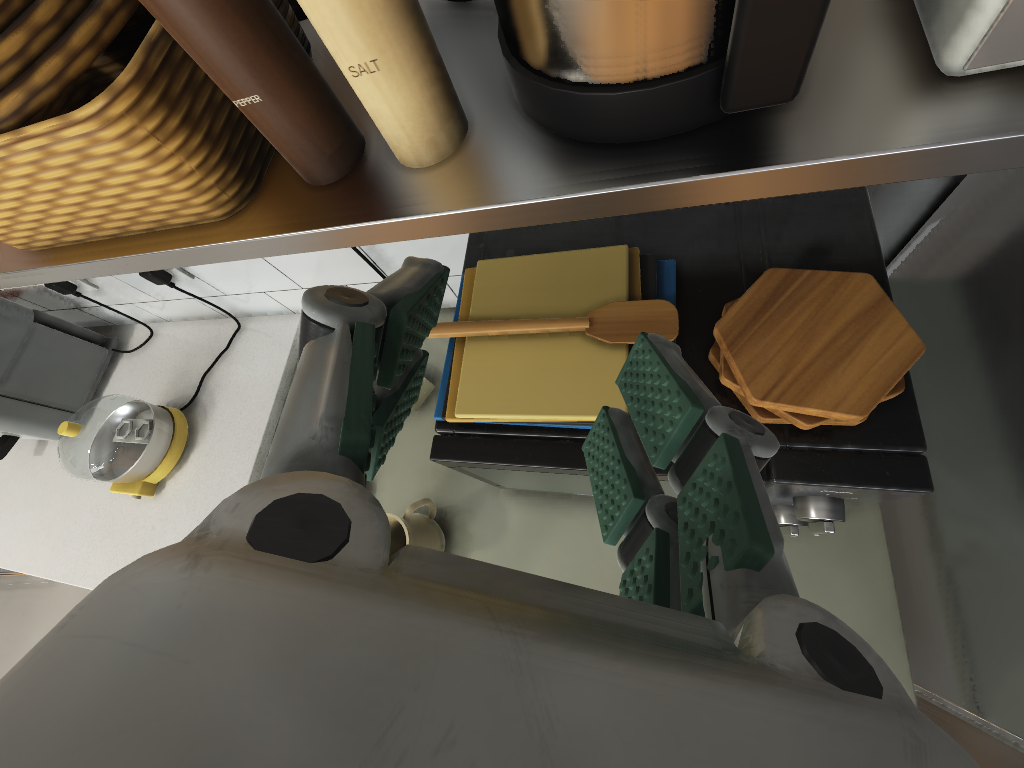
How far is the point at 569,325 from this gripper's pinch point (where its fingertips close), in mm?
285

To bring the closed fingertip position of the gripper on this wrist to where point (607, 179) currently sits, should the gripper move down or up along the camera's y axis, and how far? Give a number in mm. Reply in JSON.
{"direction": "up", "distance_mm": 107}

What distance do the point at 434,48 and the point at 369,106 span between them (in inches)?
1.80

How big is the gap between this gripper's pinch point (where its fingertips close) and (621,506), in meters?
0.045

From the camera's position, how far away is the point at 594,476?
0.447 feet

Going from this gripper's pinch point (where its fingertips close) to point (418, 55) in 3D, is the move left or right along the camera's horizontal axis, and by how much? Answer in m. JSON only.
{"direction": "left", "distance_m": 0.051}

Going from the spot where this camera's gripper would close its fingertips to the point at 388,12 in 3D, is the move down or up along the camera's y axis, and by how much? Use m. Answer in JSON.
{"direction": "up", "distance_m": 0.172}

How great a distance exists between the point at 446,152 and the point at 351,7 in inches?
3.18

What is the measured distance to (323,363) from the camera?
0.067 m

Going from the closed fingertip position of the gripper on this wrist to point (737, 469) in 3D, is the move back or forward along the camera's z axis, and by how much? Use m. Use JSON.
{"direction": "back", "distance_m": 0.054}

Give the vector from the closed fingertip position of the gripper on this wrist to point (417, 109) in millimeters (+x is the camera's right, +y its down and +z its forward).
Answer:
(-55, -152, 96)

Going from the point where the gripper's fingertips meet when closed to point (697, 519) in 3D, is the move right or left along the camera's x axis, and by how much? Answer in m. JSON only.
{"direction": "right", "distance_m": 0.032}

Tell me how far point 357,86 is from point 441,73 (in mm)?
46

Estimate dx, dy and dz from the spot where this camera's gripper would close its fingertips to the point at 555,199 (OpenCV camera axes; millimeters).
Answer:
(20, -100, 91)

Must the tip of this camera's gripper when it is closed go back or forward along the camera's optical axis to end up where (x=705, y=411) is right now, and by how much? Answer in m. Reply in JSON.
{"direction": "back", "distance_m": 0.028}

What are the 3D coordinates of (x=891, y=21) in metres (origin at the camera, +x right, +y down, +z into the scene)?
(0.182, -0.174, 0.197)

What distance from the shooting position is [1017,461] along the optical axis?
37.1 centimetres

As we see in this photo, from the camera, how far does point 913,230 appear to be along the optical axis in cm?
53.7

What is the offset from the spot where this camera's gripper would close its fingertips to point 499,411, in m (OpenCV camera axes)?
(-0.015, 0.026, 0.274)

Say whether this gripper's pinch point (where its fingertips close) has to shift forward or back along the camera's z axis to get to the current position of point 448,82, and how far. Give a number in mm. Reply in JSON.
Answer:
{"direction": "forward", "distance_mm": 104}
